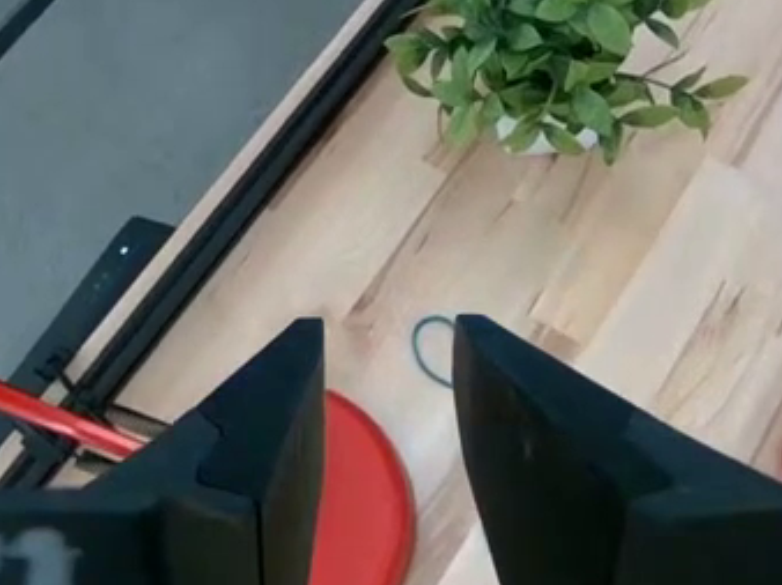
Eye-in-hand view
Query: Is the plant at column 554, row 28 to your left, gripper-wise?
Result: No.
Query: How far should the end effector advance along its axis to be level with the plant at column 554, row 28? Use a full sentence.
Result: The fingertips would draw level with the plant at column 554, row 28 after a forward move of 30cm.
